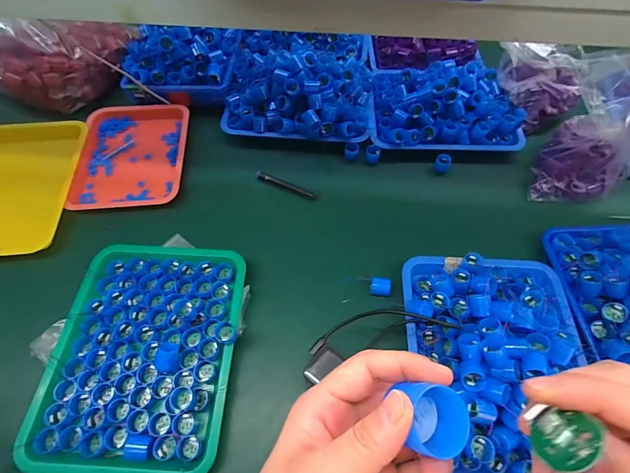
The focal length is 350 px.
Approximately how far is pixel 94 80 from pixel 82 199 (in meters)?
0.32

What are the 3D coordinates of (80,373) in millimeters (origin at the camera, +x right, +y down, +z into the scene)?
(-338, 197, 502)

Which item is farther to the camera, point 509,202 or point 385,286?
point 509,202

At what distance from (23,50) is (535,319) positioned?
1.21m

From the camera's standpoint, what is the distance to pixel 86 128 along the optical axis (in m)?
0.76

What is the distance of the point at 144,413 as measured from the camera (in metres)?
0.49

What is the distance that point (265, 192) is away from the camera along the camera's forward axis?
0.73 m

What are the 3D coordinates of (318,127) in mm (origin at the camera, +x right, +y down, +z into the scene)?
(8, -223, 710)

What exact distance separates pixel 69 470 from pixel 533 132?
100.0cm

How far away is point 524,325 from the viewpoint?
1.601 ft

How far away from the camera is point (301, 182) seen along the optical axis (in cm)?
73.6

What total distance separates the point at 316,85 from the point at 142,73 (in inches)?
15.58

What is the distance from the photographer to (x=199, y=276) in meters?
0.58

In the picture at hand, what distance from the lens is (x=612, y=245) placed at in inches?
22.65

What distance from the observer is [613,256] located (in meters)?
0.56

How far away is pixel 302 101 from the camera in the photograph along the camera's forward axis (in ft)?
2.34

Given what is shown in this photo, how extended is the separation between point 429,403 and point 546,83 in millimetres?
788

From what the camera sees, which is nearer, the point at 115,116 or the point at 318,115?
the point at 318,115

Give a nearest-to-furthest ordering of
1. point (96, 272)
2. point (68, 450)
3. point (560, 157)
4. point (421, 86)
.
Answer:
point (68, 450)
point (96, 272)
point (560, 157)
point (421, 86)

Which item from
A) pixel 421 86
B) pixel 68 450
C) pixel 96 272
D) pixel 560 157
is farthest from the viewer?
pixel 421 86

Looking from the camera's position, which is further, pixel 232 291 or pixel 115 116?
pixel 115 116

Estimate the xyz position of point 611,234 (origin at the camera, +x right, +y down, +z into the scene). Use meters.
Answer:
(0.507, -0.003, 0.595)

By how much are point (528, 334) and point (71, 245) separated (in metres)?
0.77
